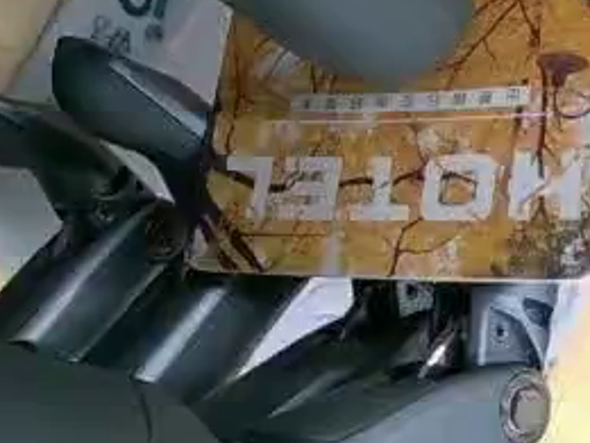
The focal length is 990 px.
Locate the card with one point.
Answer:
(534, 14)

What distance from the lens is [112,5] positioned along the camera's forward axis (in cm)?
19.2

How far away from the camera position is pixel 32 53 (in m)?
0.20

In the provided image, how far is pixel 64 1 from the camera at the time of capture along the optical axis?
19.5 cm

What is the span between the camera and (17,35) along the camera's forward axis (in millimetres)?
197
